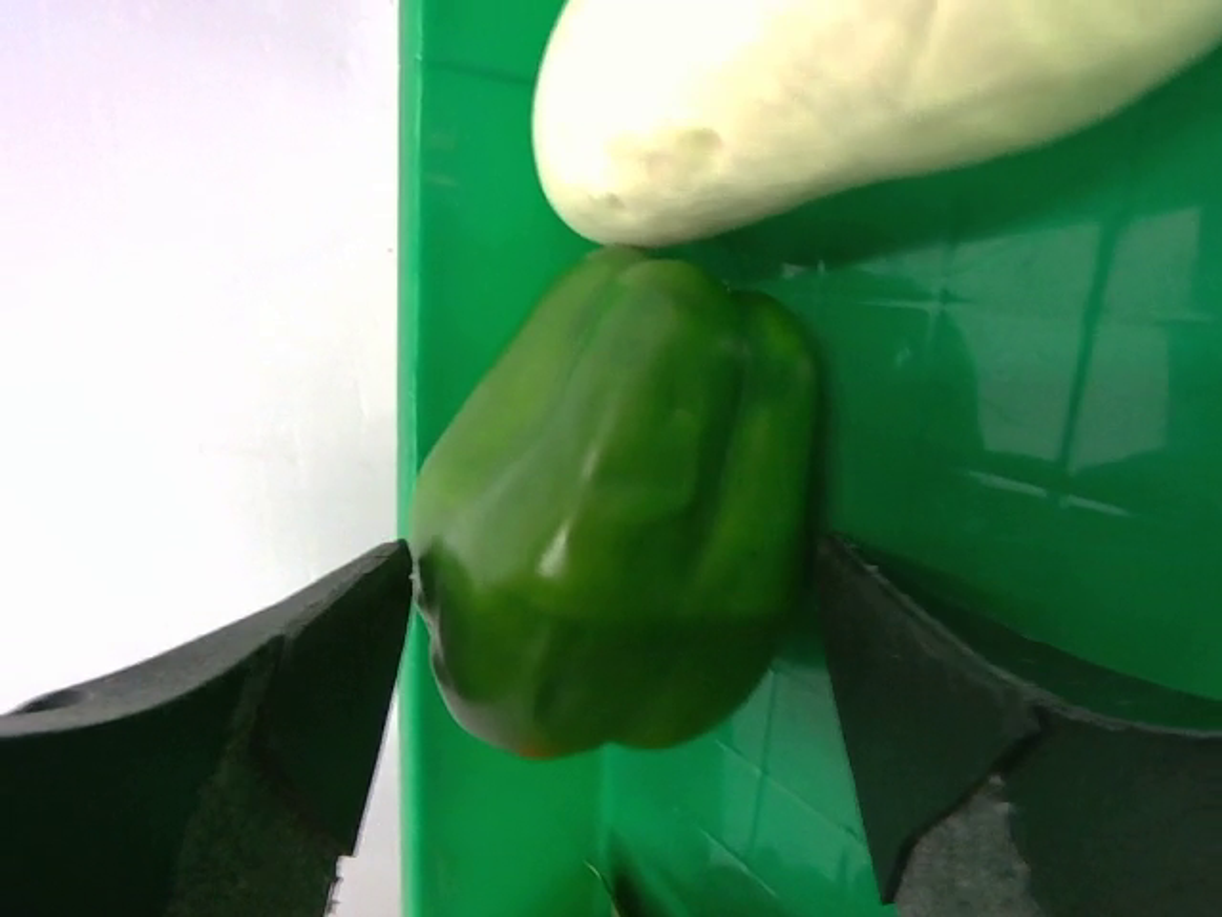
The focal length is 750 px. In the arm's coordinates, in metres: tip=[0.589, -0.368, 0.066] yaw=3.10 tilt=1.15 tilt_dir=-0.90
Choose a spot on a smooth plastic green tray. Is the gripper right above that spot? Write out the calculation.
Smooth plastic green tray: at (995, 402)
Where the gripper would land: (613, 554)
Error right in the picture ≈ 0.056 m
Error up in the picture ≈ 0.030 m
Picture right, in the arm's axes = (cos(yaw), sin(yaw)) = (cos(3.10), sin(3.10)) = (-0.999, 0.042)
Picture up, in the arm's axes = (-sin(yaw), cos(yaw)) = (-0.042, -0.999)
Move = error right × picture right + error up × picture up = 0.056 × (-0.999, 0.042) + 0.030 × (-0.042, -0.999) = (-0.057, -0.028) m
New position = tip + move = (0.589, -0.368) + (-0.057, -0.028) = (0.532, -0.396) m
Distance to move = √((-0.057)² + (-0.028)²) = 0.064 m
Lined up (within 0.02 m)? 0.064 ≥ 0.02, so no
